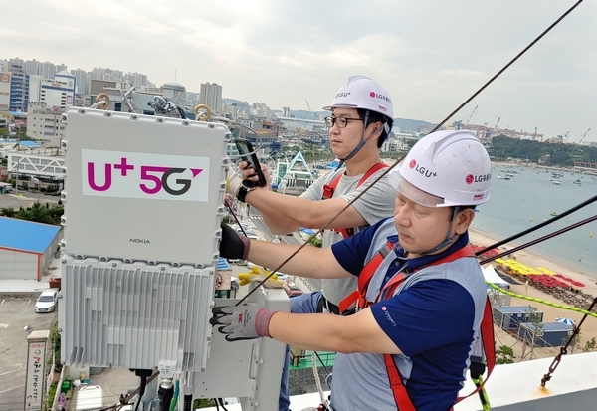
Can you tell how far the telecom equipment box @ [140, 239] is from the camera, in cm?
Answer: 180.7
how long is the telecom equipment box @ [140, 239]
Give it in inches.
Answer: 26.2
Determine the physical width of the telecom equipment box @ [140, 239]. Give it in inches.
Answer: 15.9
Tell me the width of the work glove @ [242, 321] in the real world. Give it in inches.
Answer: 3.7
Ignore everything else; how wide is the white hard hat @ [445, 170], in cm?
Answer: 19.2
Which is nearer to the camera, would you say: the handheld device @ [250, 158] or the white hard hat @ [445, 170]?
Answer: white hard hat
